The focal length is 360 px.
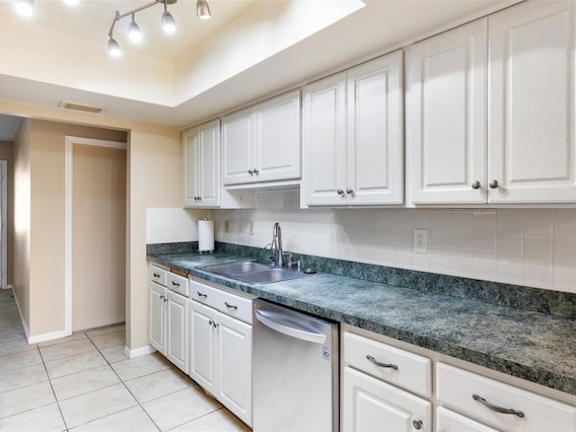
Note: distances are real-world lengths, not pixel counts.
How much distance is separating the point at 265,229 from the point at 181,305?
0.87 meters

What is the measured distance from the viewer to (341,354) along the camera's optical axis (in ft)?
5.00

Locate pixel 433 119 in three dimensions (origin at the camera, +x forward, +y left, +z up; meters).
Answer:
(1.52, -0.63, 0.42)

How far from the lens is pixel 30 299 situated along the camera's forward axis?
3.61 m

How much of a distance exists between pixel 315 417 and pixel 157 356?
2.15 m

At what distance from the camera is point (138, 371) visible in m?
2.98

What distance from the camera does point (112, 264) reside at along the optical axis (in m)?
4.10

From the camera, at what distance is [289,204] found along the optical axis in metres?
2.72

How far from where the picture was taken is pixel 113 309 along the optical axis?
13.6 feet

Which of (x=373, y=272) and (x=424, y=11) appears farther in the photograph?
(x=373, y=272)

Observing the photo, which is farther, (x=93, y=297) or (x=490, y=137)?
(x=93, y=297)

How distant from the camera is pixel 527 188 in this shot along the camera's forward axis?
126 cm

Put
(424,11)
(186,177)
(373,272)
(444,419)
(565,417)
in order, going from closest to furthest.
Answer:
(565,417)
(444,419)
(424,11)
(373,272)
(186,177)

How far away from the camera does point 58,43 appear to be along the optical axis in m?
2.35

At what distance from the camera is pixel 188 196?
11.2 feet

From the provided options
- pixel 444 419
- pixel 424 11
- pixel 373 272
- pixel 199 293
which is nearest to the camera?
pixel 444 419

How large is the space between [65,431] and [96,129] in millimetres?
2882

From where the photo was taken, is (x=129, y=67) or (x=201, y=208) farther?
(x=201, y=208)

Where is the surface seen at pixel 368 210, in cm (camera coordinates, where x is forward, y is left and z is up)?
(214, -49, 3)

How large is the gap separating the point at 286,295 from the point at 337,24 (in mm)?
1258

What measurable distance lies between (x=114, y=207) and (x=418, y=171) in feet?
11.8

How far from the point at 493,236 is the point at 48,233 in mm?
3970

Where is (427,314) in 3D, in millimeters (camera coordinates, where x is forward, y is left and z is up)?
(1438, -569, -403)
